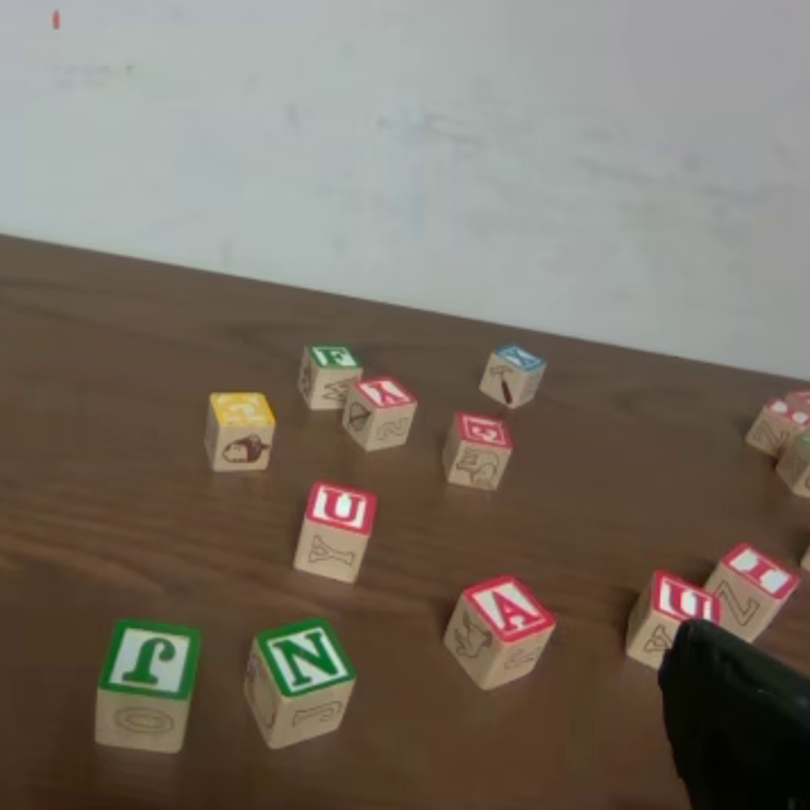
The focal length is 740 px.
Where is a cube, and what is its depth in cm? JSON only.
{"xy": [298, 670], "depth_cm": 25.5}
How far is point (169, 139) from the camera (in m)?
0.56
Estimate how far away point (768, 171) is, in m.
0.56
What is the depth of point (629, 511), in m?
0.43
